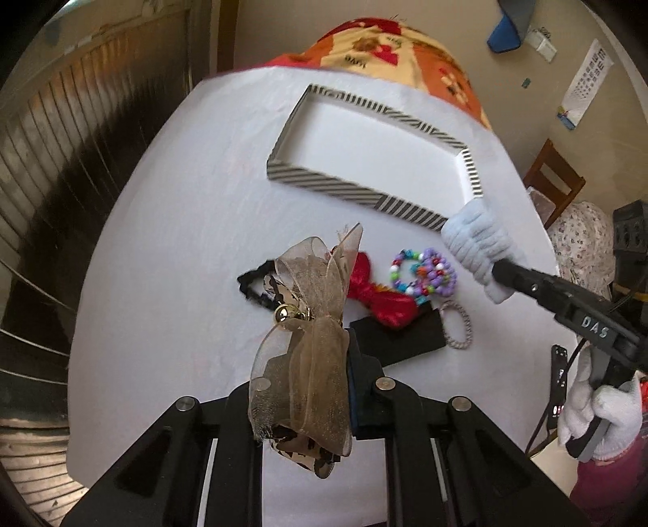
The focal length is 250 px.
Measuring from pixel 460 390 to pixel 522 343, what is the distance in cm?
16.6

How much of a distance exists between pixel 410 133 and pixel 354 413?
0.497 meters

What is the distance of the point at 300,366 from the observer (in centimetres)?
7.7

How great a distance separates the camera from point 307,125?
364mm

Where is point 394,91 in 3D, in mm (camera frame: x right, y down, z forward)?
(150, -385, 413)

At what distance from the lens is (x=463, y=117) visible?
45.4 centimetres

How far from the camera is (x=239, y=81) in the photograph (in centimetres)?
36.3

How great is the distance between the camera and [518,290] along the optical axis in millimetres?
144

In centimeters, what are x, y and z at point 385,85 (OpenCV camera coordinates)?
(13.1, -39.8, 41.1)

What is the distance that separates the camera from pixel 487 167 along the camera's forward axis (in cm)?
46.8

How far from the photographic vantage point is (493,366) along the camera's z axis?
0.852 ft

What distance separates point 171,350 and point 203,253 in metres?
0.104

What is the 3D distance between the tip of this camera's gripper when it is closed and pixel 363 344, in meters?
0.094

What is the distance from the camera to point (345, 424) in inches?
2.80

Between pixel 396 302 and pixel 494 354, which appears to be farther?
pixel 494 354

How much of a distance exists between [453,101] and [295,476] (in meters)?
0.759

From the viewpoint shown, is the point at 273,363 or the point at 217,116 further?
the point at 217,116

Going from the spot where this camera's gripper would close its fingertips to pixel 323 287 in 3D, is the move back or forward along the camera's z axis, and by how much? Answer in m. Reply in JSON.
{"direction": "back", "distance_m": 0.023}

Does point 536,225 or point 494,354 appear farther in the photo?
point 536,225

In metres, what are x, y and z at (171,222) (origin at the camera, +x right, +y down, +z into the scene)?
(-0.173, -0.057, 0.243)

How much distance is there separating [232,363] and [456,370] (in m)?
0.243

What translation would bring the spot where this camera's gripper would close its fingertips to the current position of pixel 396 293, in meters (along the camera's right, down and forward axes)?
(0.071, -0.014, 0.104)

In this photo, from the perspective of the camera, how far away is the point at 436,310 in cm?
25.0

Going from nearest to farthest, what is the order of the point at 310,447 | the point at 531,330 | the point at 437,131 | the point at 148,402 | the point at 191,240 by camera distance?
the point at 310,447, the point at 148,402, the point at 191,240, the point at 531,330, the point at 437,131

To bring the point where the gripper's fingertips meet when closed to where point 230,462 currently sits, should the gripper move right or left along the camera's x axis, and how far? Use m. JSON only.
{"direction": "left", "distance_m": 0.022}

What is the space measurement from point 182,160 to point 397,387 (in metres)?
0.360

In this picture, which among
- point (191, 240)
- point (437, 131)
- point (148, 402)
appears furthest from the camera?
point (437, 131)
